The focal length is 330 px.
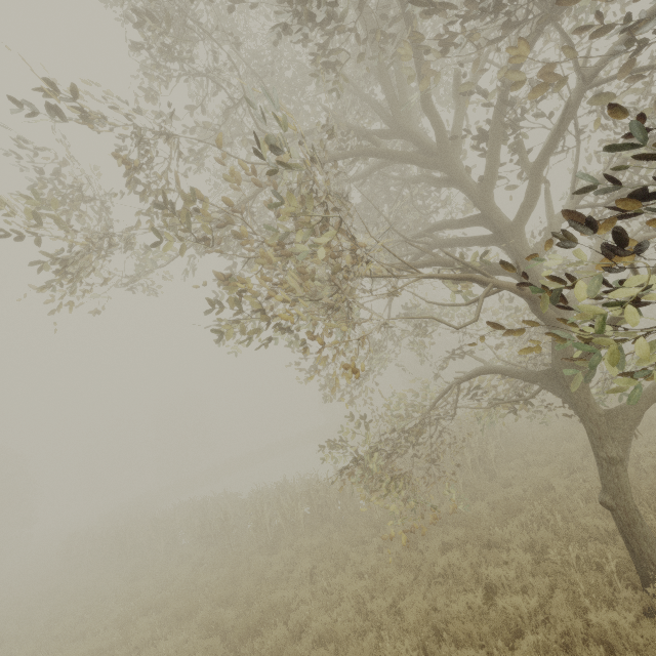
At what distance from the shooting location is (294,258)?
4.04 meters

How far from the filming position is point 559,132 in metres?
5.26

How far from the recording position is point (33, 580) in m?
19.8

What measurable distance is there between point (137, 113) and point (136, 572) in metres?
17.4

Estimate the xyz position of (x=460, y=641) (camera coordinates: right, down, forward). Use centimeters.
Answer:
(232, 548, 574)

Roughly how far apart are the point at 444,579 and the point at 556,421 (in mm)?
10830

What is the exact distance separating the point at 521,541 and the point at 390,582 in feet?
9.87

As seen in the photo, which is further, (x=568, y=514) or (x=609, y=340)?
(x=568, y=514)

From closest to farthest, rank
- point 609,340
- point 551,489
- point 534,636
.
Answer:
point 609,340 → point 534,636 → point 551,489

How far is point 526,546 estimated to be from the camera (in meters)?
7.19

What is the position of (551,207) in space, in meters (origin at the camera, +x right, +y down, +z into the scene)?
(4.41, -2.37, 6.45)

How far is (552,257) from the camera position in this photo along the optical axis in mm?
2584

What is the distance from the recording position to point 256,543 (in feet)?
42.1

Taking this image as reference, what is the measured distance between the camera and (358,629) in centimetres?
641

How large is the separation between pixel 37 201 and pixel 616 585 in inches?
417

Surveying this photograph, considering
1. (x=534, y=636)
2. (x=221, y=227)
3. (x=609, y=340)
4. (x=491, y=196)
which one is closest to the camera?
(x=609, y=340)

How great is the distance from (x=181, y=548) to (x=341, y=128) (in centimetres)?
1988

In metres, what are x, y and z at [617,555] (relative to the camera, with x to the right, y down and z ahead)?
(5.02, 3.94, 5.69)

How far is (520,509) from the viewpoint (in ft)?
29.3

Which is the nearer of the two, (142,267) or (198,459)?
(142,267)

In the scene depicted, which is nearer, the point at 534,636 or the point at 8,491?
the point at 534,636

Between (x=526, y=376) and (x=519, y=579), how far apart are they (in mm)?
3853
